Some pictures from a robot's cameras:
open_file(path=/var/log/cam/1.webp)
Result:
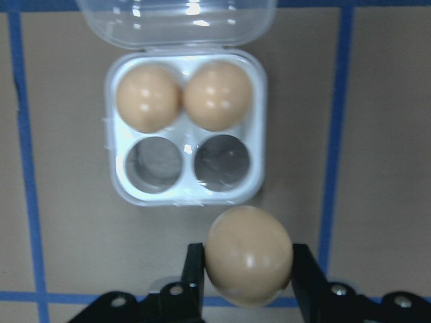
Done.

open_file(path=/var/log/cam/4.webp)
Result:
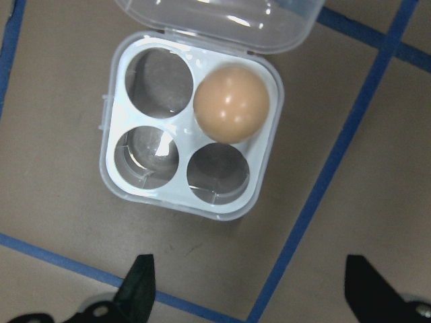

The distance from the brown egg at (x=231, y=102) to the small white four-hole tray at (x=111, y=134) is 8 centimeters.
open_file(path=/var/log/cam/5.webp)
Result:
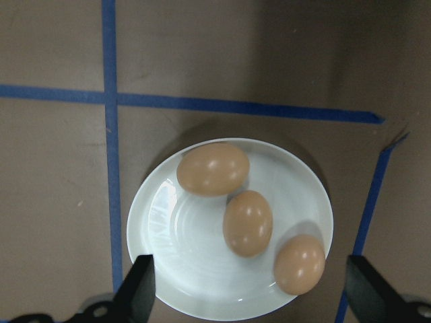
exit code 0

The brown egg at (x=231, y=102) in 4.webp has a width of 4 centimeters.
